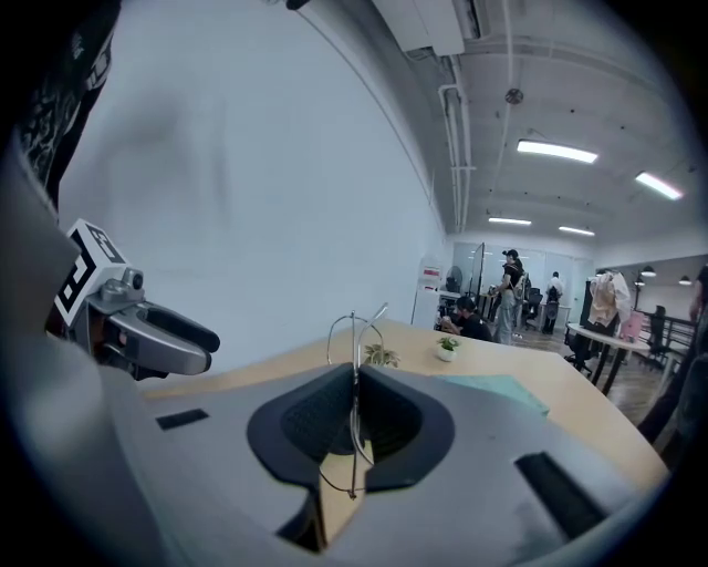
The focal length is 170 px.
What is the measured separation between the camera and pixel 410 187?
1.533 m

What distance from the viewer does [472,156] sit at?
253.2 cm

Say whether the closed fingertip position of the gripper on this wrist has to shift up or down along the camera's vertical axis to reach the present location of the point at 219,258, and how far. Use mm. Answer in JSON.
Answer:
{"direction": "up", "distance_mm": 106}

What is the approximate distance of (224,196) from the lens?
0.331 m

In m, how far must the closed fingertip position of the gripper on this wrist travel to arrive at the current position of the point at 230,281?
0.420

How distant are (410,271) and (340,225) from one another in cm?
128.0

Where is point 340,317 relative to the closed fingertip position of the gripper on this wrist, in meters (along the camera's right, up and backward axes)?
(-0.058, -0.130, -0.690)

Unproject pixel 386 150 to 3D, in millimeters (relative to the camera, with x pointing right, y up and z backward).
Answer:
(239, 936, -1012)

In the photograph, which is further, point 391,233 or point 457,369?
point 391,233

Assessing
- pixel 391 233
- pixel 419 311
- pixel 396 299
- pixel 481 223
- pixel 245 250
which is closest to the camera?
pixel 245 250

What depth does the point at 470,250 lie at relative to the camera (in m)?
4.213

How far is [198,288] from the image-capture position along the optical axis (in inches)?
12.30

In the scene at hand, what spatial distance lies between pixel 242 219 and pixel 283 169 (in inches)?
8.51

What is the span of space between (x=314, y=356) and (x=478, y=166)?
460.6cm

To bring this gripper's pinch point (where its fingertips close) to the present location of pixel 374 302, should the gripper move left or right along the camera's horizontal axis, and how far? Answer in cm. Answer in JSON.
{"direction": "right", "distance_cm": 14.7}

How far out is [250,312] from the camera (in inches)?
17.07

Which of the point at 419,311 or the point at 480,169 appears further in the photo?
the point at 480,169

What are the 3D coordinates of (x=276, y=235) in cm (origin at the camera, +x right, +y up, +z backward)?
(-23.8, 13.7, -47.6)

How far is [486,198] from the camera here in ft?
12.560

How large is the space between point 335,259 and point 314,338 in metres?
0.348

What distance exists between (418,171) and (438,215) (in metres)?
1.915

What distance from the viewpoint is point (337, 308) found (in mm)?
775

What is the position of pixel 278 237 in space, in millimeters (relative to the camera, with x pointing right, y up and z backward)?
(-234, 131, -484)

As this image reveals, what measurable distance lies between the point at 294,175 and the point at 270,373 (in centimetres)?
60.0

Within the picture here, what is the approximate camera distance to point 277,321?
1.676ft

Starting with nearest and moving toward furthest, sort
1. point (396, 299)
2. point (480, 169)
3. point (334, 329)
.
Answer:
point (334, 329) < point (396, 299) < point (480, 169)

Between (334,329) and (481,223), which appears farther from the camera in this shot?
(481,223)
